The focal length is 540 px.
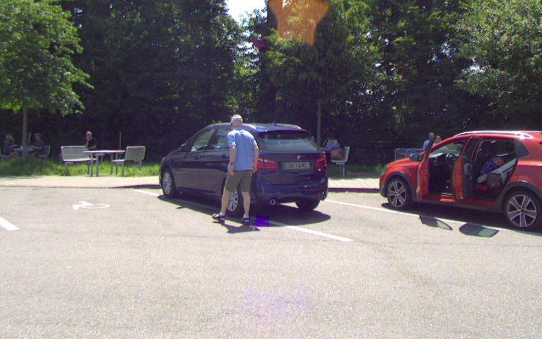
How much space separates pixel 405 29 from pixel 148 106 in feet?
45.0

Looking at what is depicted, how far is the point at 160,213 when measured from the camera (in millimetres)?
9416

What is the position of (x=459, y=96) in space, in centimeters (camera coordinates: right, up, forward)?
(818, 307, 2361)

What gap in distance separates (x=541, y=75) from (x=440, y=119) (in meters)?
6.31

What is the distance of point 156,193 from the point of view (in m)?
12.2

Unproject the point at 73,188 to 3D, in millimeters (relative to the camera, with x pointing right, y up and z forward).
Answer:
(-4751, -432, 13052)

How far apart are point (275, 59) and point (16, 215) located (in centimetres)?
1079

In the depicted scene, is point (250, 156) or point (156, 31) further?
point (156, 31)

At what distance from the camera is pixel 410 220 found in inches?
356

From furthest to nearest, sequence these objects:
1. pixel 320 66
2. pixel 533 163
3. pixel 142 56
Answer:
pixel 142 56 → pixel 320 66 → pixel 533 163

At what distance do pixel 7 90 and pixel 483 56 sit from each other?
53.0 feet

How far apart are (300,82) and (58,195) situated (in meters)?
9.22

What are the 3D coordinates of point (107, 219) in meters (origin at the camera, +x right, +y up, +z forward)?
(-2.62, -0.76, 8.74)

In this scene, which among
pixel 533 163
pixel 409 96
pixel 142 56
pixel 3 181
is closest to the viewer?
pixel 533 163

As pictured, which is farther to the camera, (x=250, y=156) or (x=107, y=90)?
(x=107, y=90)

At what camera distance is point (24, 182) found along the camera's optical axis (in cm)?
1411

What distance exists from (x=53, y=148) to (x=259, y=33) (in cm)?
1265

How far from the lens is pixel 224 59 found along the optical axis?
26926 millimetres

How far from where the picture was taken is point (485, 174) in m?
9.23

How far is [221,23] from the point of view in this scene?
25.9m

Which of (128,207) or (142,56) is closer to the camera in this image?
(128,207)

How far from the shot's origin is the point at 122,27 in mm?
25886

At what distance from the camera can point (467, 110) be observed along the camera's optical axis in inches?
928
